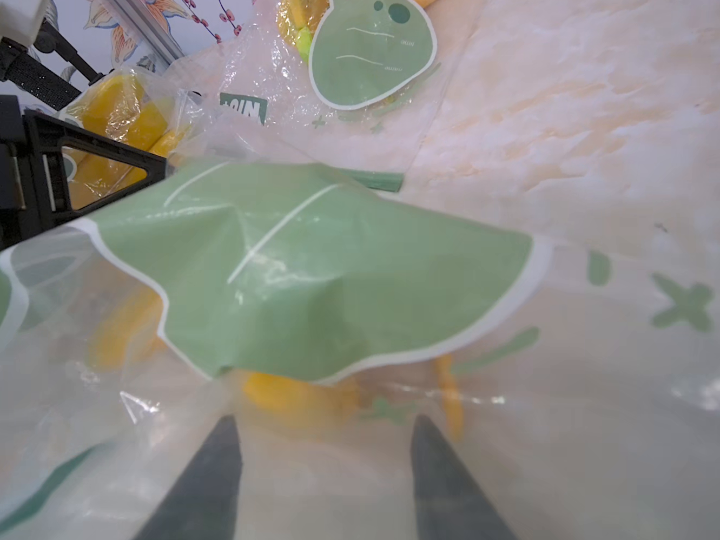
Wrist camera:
What's the distance to the surface at (x=504, y=454) from the camera position? The surface at (x=504, y=454) sits about 5.7 inches away.
From the camera, how far is the surface at (x=577, y=209)? Maybe 7.0 inches.
Let me know the depth of the surface at (x=710, y=125). Close to 6.7 inches.
Work out how far the surface at (x=88, y=5) is from the camera's viewpoint. Roughly 22.7 inches.
hey which is further back, the surface at (x=338, y=12) or the surface at (x=568, y=24) The surface at (x=338, y=12) lies farther out.
Guess how far the surface at (x=492, y=147) is from the lens. Roughly 8.5 inches from the viewpoint.
